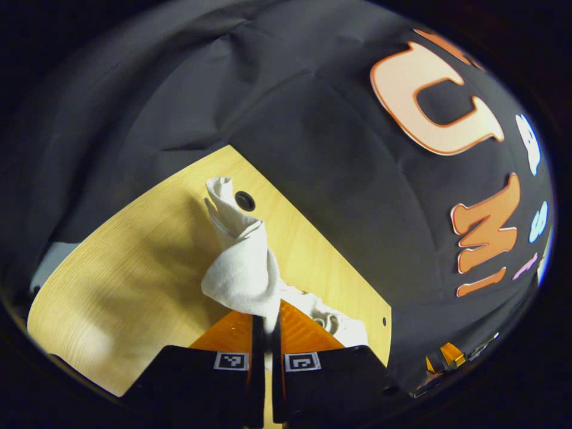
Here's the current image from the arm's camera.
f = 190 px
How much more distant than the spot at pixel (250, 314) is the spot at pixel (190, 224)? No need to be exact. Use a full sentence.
From the camera, the spot at pixel (190, 224) is more distant than the spot at pixel (250, 314) by 0.21 m.
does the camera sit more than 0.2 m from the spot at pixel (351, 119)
Yes.
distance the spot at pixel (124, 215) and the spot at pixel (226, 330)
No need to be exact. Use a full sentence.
The Euclidean distance from the spot at pixel (124, 215) to the spot at pixel (226, 330) measures 0.27 m.
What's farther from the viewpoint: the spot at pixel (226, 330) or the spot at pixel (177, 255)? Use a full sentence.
Depth comparison of the spot at pixel (226, 330) and the spot at pixel (177, 255): the farther is the spot at pixel (177, 255).
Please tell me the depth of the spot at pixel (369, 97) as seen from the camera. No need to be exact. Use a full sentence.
By my estimate, the spot at pixel (369, 97) is 0.33 m from the camera.
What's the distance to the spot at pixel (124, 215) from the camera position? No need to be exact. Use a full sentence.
The estimated depth of the spot at pixel (124, 215) from the camera is 0.22 m.
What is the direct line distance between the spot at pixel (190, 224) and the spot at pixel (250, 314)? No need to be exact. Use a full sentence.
Going straight from the spot at pixel (190, 224) to the spot at pixel (250, 314) covers 0.26 m.
